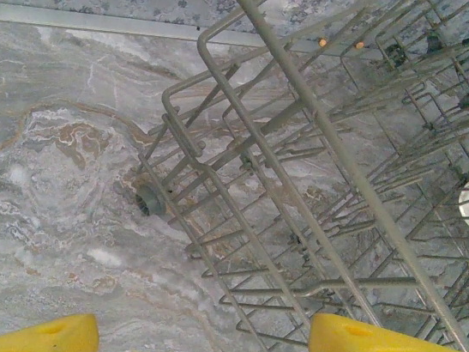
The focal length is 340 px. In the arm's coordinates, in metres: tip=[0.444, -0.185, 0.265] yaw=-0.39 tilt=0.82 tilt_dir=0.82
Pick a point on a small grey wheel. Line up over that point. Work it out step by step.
Small grey wheel: pixel (149, 201)
Going straight down, the gripper lands at: (109, 319)
Offset right in the picture ≈ 0.026 m
Offset up in the picture ≈ 0.108 m
Picture right, in the arm's axes = (cos(yaw), sin(yaw)) = (cos(-0.39), sin(-0.39)) = (0.925, -0.380)
Picture up, in the arm's axes = (-sin(yaw), cos(yaw)) = (0.380, 0.925)
Move = offset right × picture right + offset up × picture up = 0.026 × (0.925, -0.380) + 0.108 × (0.380, 0.925) = (0.065, 0.090) m
New position = tip + move = (0.444, -0.185) + (0.065, 0.090) = (0.509, -0.095) m
Length of the move = √(0.065² + 0.090²) = 0.111 m
Lined up already (within 0.02 m)? 0.111 ≥ 0.02, so no
